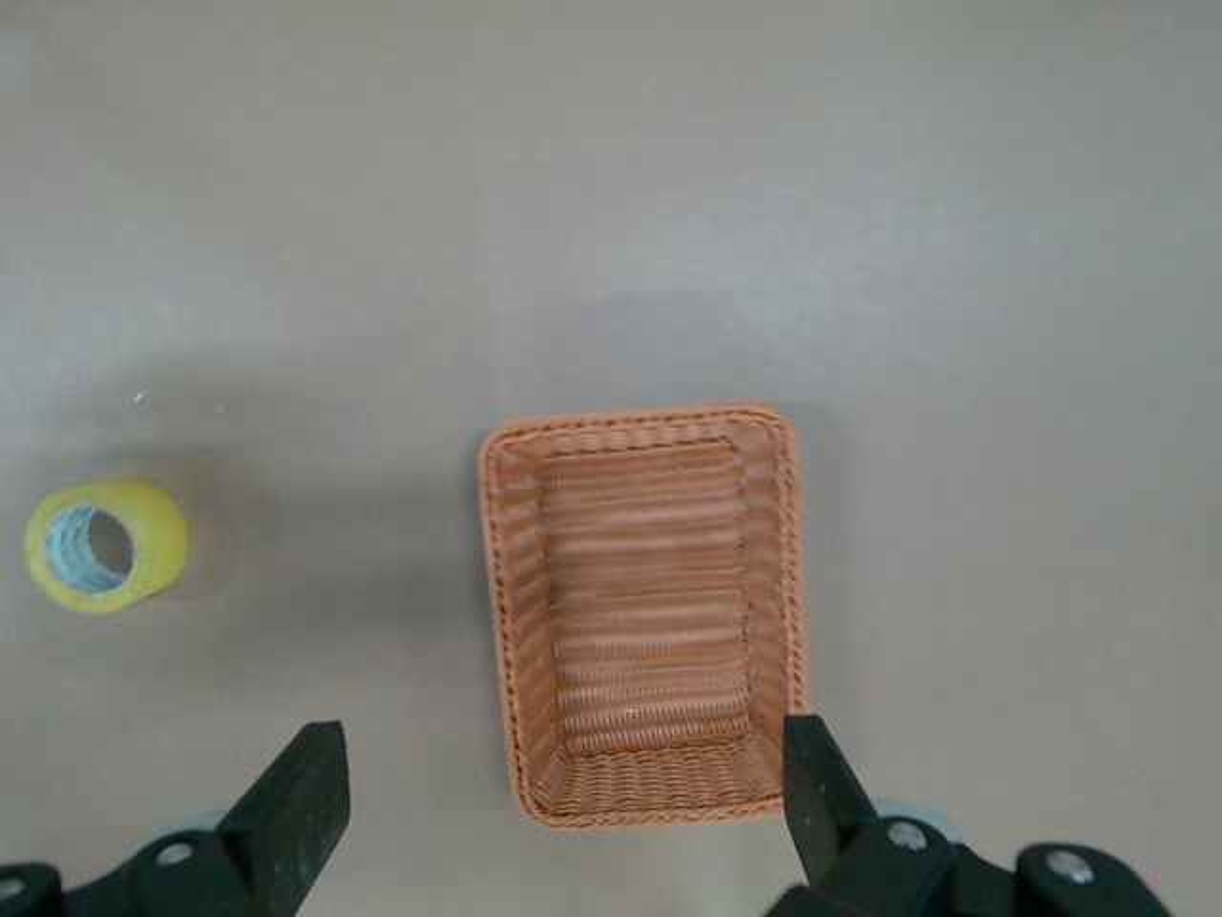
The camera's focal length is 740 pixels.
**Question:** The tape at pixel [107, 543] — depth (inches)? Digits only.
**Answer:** 25.9

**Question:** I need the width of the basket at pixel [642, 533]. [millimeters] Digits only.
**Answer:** 242

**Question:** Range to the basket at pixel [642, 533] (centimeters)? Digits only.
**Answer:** 63.3

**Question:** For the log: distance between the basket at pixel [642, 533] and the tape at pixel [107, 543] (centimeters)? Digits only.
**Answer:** 47.9

